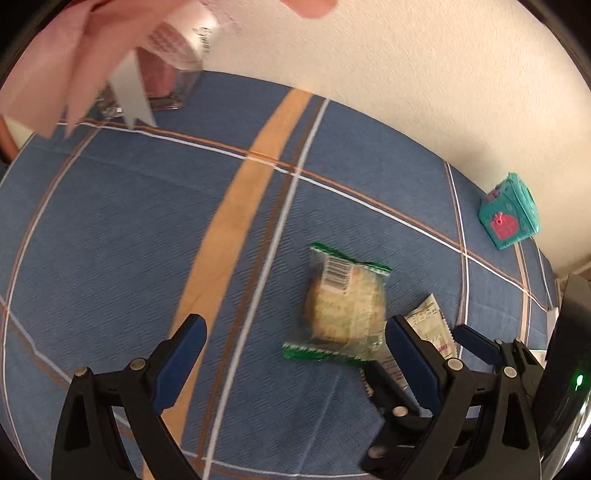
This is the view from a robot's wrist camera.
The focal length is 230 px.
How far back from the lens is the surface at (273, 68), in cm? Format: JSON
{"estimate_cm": 20.9}
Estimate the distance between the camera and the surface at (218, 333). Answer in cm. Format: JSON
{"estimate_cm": 12.4}
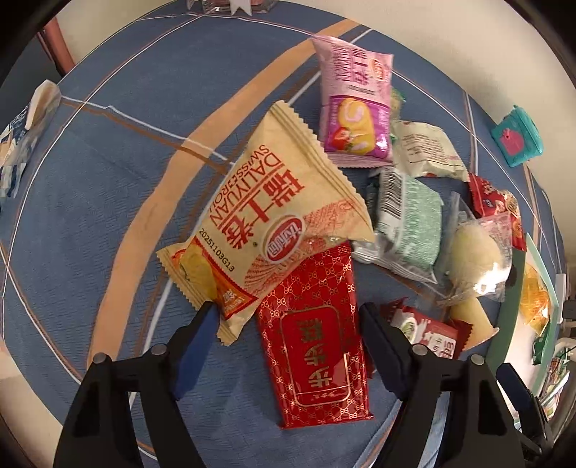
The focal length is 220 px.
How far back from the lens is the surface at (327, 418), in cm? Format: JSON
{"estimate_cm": 9.9}
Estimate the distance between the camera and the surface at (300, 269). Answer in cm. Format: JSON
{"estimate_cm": 11.6}
